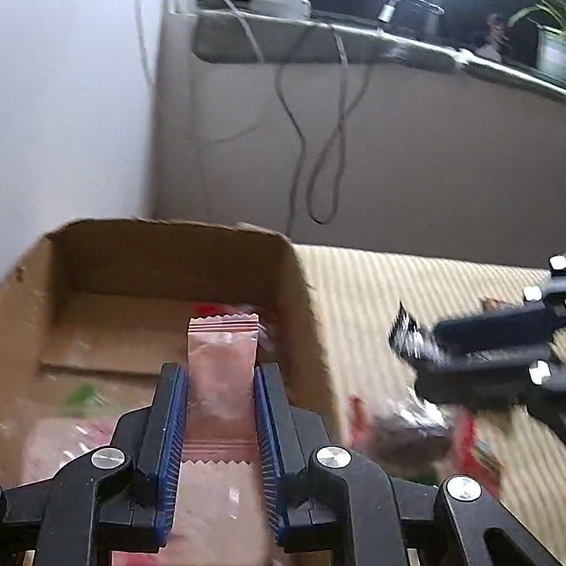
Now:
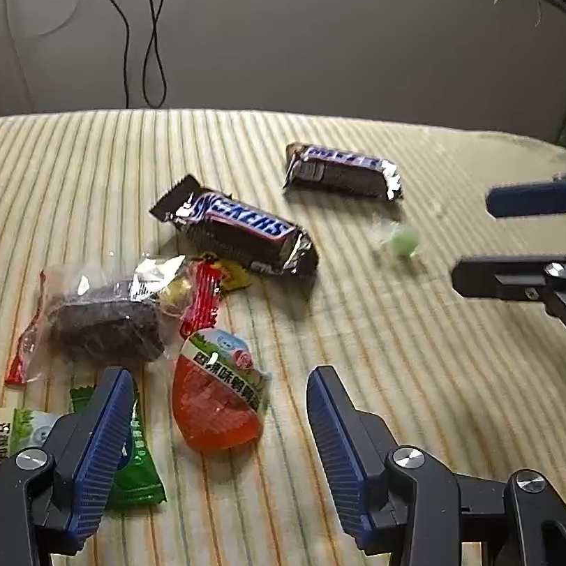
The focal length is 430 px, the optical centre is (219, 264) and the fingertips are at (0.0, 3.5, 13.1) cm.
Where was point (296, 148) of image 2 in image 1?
[492, 303]
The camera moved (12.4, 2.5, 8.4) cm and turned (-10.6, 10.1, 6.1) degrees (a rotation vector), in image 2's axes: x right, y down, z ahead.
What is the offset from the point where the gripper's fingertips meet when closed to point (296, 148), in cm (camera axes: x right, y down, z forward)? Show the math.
Same point in image 1: (492, 303)
Lens distortion: too large to triangulate
Estimated depth ≈ 25.6 cm
Right of the camera ≈ 4.8 cm
Down from the camera ≈ -7.2 cm
Offset = (right, down, depth) − fingertips = (4.8, -7.2, 25.6) − (0.0, 3.5, 13.1) = (4.8, -10.7, 12.5) cm
Between the fingers? no
